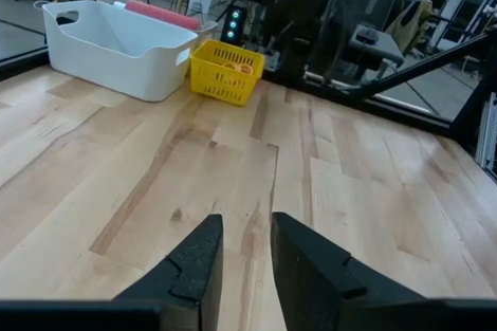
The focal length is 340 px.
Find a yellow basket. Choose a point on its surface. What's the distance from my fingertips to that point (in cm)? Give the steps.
Where the fingertips would meet: at (247, 227), depth: about 11.0 cm
Yellow basket: at (220, 83), depth: about 53.1 cm
Forward = object depth - fingertip depth = 53.1 - 11.0 = 42.1 cm
Right of the fingertips: about -0.3 cm
Down from the fingertips: about -15.0 cm
Distance = sqrt(forward^2 + right^2 + down^2) = sqrt(42.1^2 + (-0.3)^2 + (-15.0)^2) = 44.7 cm
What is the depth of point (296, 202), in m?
0.368
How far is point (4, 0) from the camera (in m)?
3.553
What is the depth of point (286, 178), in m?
0.405
